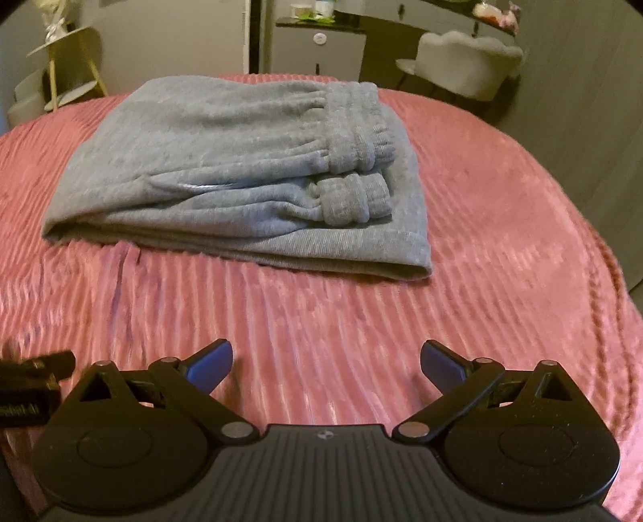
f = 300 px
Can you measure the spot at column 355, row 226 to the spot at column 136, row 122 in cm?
26.8

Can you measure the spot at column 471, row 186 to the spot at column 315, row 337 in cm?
27.9

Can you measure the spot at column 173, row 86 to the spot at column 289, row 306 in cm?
31.9

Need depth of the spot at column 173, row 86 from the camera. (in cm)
28.9

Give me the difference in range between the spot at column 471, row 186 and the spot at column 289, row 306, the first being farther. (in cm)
11.8

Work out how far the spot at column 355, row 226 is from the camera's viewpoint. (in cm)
23.8

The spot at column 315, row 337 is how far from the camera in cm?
21.1

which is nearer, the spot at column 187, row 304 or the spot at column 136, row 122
spot at column 187, row 304

